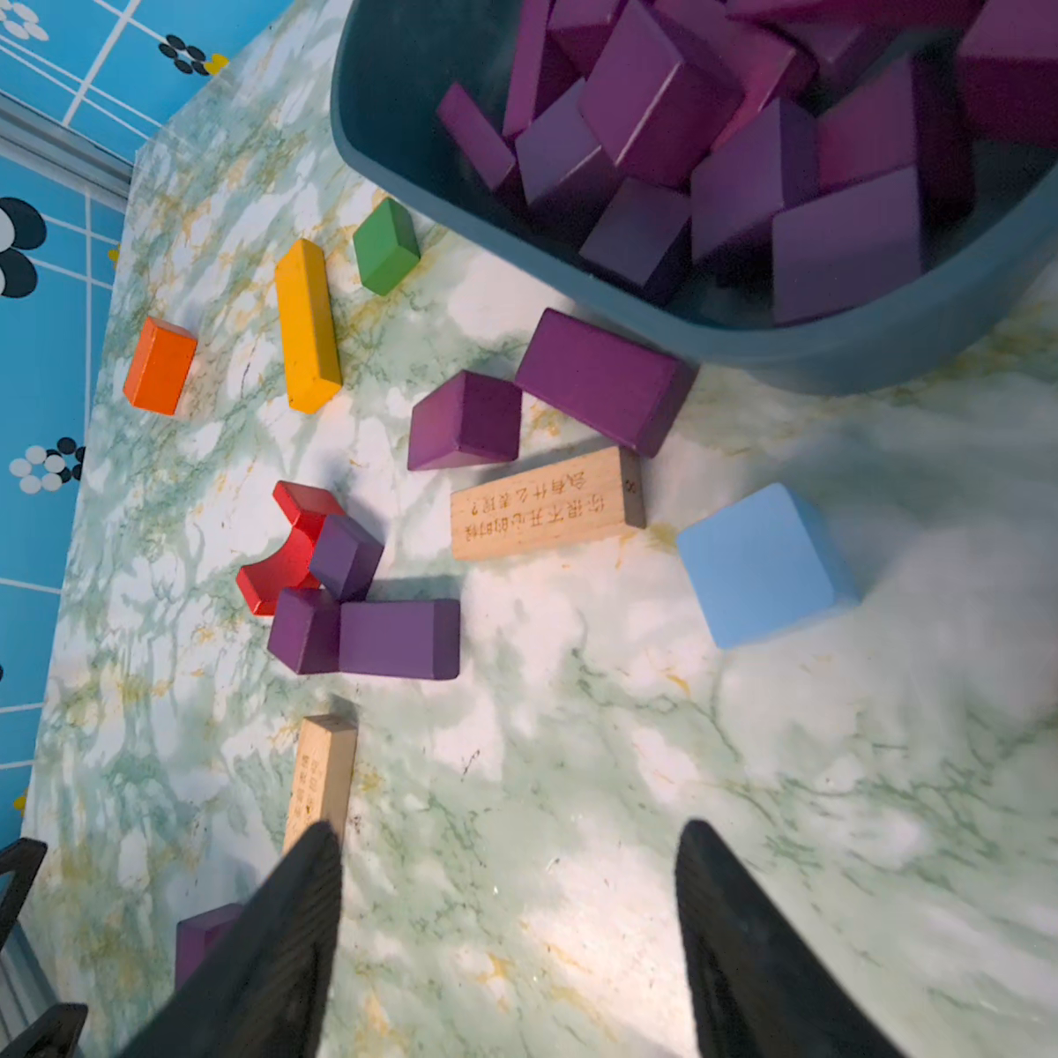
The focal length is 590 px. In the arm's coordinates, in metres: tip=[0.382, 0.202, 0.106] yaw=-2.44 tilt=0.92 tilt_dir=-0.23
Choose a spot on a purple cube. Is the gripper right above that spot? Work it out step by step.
Purple cube: at (620, 387)
Going straight down, the gripper lands at: (705, 774)
Offset right in the image ≈ -0.013 m
Offset up in the image ≈ 0.108 m
Image right, in the arm's axes = (cos(yaw), sin(yaw)) = (cos(-2.44), sin(-2.44)) = (-0.764, -0.645)
Image up, in the arm's axes = (-sin(yaw), cos(yaw)) = (0.645, -0.764)
Move = offset right * image right + offset up * image up = -0.013 * (-0.764, -0.645) + 0.108 * (0.645, -0.764) = (0.080, -0.074) m
Goal = tip + move = (0.382, 0.202) + (0.080, -0.074) = (0.462, 0.128) m
Distance to move = sqrt(0.080^2 + (-0.074)^2) = 0.109 m
Lined up (within 0.02 m)? 0.109 >= 0.02, so no
